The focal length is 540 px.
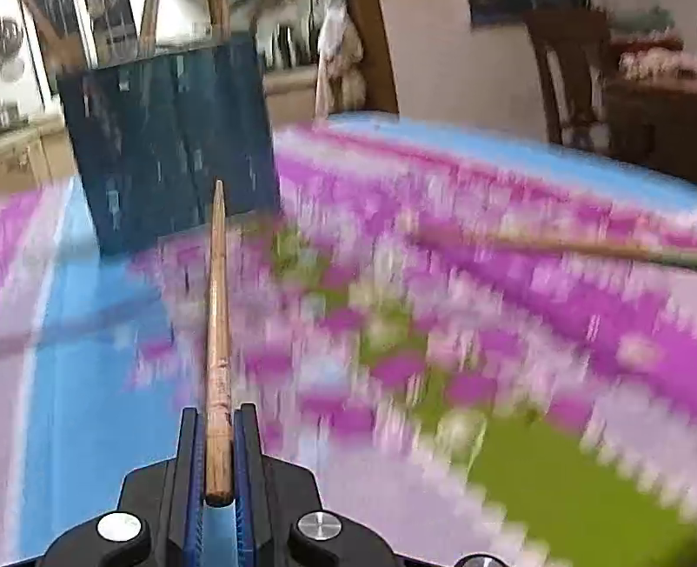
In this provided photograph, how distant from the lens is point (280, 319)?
250mm

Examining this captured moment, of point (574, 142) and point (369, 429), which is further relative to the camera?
point (574, 142)

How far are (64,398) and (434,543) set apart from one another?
0.531 feet

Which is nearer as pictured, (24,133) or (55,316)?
(55,316)

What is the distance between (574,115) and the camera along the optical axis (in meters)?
1.900

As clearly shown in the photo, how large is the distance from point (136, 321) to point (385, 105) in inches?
60.25

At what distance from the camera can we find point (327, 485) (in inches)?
6.01

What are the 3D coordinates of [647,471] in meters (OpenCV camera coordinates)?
(0.096, 0.056, 0.140)

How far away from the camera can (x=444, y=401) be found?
0.185 meters

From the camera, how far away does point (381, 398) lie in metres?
0.190

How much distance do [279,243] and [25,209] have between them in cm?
42.4

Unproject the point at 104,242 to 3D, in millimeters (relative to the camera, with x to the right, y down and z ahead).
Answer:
(-172, -30, 351)

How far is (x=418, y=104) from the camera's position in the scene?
5.489 ft

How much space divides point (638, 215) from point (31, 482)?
0.375 metres

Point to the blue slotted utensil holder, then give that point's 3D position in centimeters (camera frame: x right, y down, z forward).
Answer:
(169, 146), at (-11.8, -9.4, 34.0)

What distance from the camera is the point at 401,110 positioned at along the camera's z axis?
5.408ft

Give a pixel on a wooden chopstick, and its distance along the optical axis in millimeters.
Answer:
(217, 332), 160 millimeters

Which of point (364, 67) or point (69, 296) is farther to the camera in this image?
point (364, 67)

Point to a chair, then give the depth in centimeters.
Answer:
[565, 71], 185.1 centimeters

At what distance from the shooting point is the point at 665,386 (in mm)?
174
